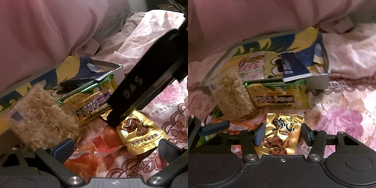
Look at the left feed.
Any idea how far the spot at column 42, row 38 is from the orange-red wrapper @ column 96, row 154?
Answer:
45.6 centimetres.
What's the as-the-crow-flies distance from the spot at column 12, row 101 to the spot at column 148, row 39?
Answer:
48.0 centimetres.
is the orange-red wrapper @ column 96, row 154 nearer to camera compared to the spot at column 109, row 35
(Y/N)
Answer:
Y.
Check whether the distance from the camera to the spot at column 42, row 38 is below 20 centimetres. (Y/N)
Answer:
N.
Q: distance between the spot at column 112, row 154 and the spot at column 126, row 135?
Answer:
3.1 centimetres.
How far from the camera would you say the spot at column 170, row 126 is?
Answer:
16.8 centimetres.
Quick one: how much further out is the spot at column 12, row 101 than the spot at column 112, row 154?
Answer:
21.1 centimetres.
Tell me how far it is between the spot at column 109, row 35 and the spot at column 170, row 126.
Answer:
61.8 centimetres.
